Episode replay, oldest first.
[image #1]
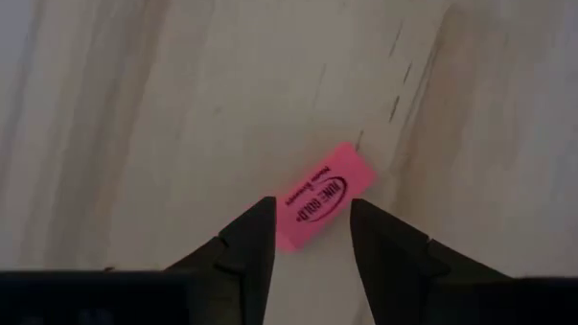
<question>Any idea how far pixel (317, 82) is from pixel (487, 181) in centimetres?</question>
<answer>Straight line: 8.4 centimeters.</answer>
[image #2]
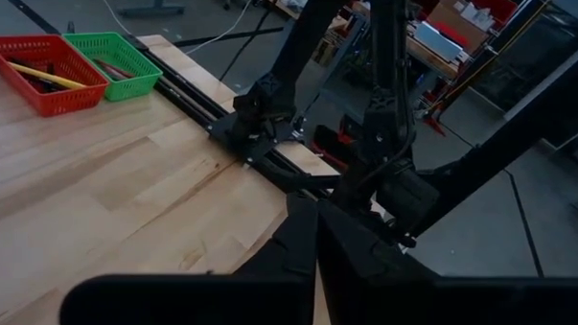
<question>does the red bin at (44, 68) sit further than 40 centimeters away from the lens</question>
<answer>yes</answer>
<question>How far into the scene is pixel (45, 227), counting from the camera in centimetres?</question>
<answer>Somewhere near 38.9 centimeters.</answer>
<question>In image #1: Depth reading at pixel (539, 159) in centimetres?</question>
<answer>It's roughly 13.0 centimeters from the lens.</answer>
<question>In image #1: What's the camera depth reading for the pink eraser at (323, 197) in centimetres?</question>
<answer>Approximately 12.6 centimeters.</answer>
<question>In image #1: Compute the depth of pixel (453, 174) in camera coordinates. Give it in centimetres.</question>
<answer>The depth is 13.1 centimeters.</answer>
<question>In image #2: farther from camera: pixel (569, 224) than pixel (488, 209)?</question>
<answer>yes</answer>
